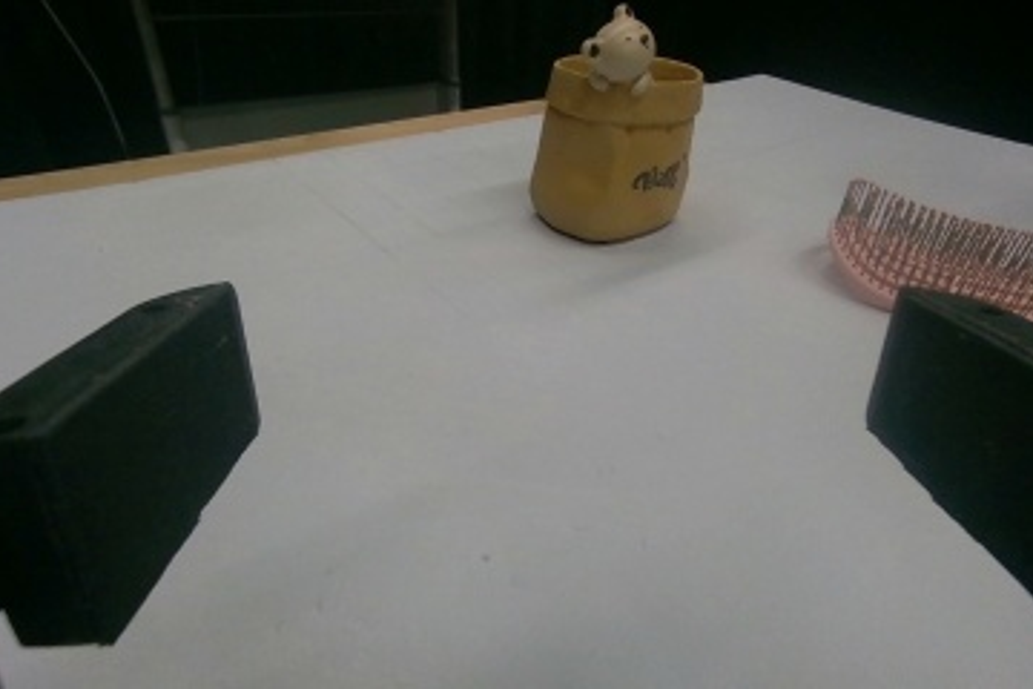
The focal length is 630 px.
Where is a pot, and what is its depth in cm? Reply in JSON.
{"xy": [615, 142], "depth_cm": 29.2}
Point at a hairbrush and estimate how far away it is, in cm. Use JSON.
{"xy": [982, 262], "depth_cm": 28.7}
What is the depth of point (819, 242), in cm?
33.9
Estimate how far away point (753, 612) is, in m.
0.15
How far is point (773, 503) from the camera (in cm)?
18.5
